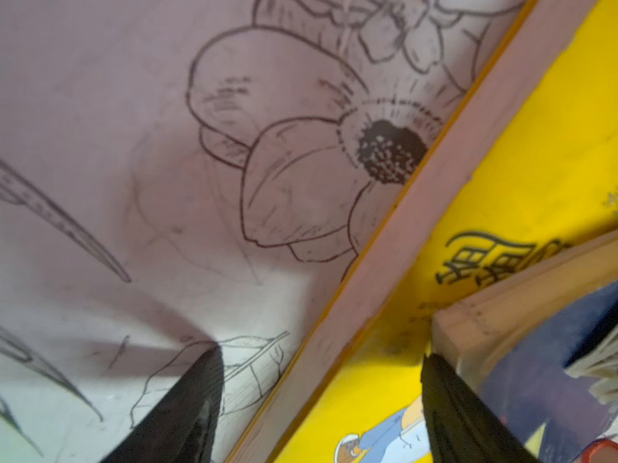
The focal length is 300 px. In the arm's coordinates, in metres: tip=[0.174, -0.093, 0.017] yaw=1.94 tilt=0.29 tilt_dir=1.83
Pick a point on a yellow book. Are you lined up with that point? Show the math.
Yellow book: pixel (608, 145)
Going straight down, the gripper lands at: (324, 369)
Gap right in the picture ~ 0.085 m
Gap up in the picture ~ 0.062 m
Picture right, in the arm's axes = (cos(yaw), sin(yaw)) = (cos(1.94), sin(1.94)) = (-0.361, 0.933)
Picture up, in the arm's axes = (-sin(yaw), cos(yaw)) = (-0.933, -0.361)
Move = gap right * picture right + gap up * picture up = 0.085 * (-0.361, 0.933) + 0.062 * (-0.933, -0.361) = (-0.089, 0.057) m
New position = tip + move = (0.174, -0.093) + (-0.089, 0.057) = (0.085, -0.036) m
Distance to move = sqrt((-0.089)**2 + 0.057**2) = 0.106 m
Lined up (within 0.02 m)? 0.106 >= 0.02, so no
